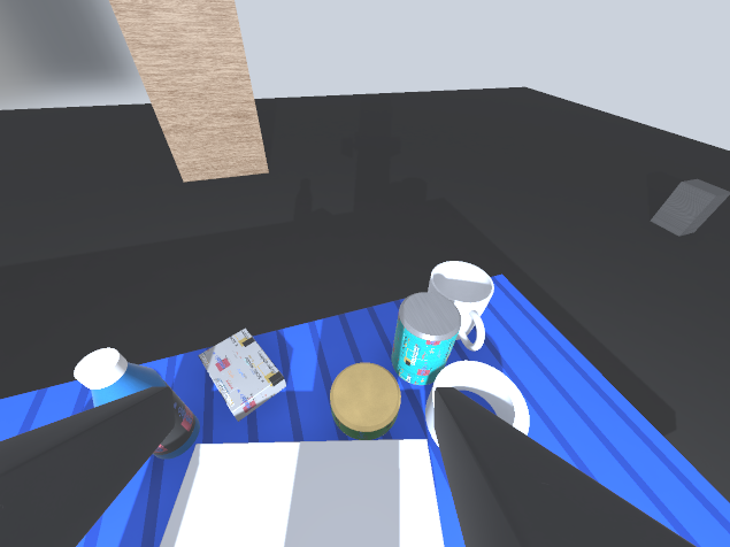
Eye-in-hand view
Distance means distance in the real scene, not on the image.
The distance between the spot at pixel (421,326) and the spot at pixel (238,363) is 239 mm.
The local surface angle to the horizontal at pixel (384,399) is 0°.
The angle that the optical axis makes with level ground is 43°.
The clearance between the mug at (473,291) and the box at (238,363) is 223 mm.
